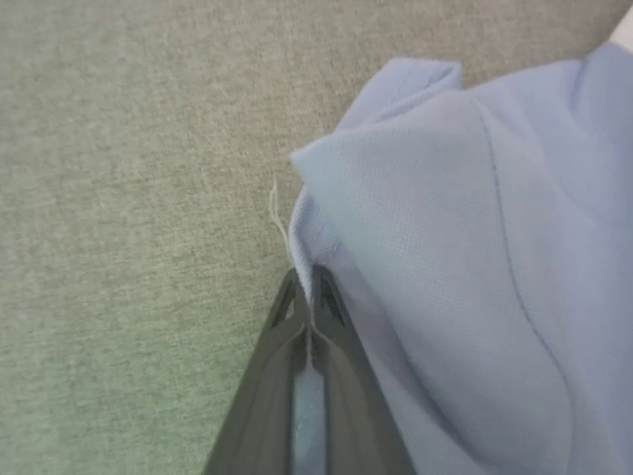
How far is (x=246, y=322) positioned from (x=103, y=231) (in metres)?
0.051

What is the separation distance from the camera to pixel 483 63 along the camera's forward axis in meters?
0.106

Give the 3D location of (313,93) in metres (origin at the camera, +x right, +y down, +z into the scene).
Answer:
(-0.001, -0.045, 0.103)

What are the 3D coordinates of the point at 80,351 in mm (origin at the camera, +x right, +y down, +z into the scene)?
(-69, 34, 96)

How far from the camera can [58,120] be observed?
0.100m

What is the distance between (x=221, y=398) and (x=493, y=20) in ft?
0.498

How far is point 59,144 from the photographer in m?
0.099

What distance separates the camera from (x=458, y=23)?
0.353 ft

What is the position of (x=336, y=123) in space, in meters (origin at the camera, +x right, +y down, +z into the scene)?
(0.006, -0.036, 0.102)

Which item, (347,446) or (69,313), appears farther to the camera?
(69,313)

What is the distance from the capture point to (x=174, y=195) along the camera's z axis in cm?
9.9

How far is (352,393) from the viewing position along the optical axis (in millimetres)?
62

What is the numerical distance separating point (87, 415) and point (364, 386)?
87 millimetres

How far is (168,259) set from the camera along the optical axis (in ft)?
0.320

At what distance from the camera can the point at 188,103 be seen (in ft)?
0.333

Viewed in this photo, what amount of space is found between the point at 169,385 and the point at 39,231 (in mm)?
61

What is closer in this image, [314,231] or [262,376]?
[262,376]

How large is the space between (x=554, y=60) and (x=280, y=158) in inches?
3.95

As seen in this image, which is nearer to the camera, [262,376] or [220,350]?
[262,376]

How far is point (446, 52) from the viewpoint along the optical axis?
4.17 inches

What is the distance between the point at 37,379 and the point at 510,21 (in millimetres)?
191
